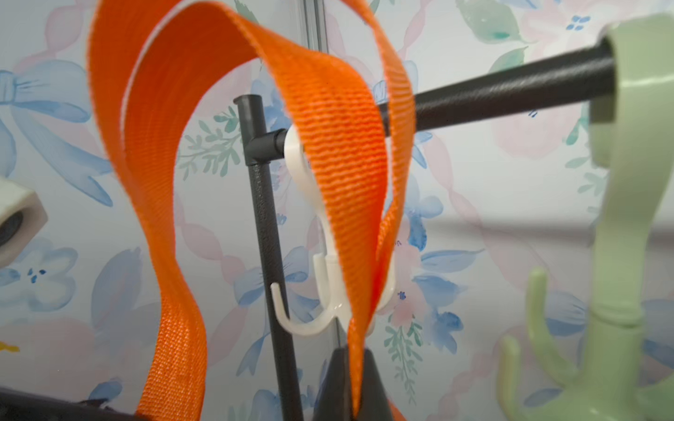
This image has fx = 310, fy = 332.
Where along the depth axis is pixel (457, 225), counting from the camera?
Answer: 0.433 m
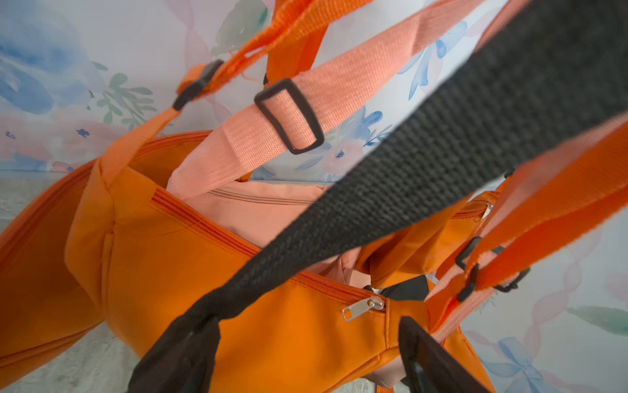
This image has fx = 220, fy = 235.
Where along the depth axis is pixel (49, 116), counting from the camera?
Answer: 0.277 m
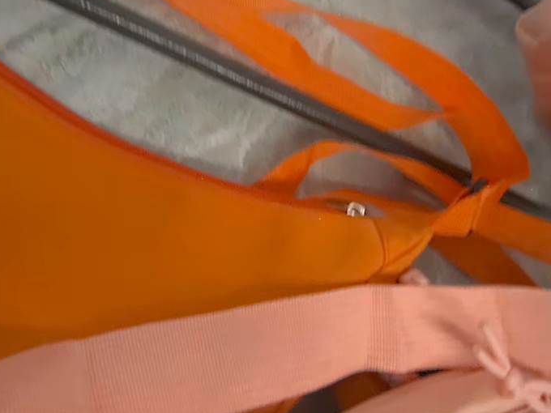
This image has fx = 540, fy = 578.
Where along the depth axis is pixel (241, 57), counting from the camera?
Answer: 0.312 m
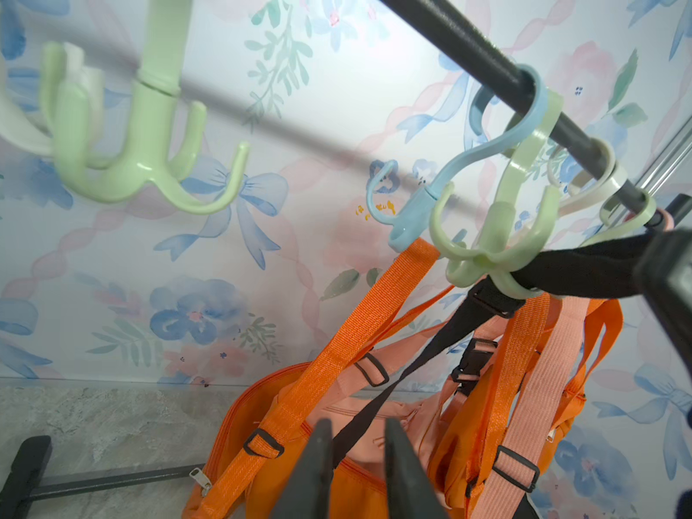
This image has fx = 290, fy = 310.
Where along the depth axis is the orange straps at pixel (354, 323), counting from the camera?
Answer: 0.230 m
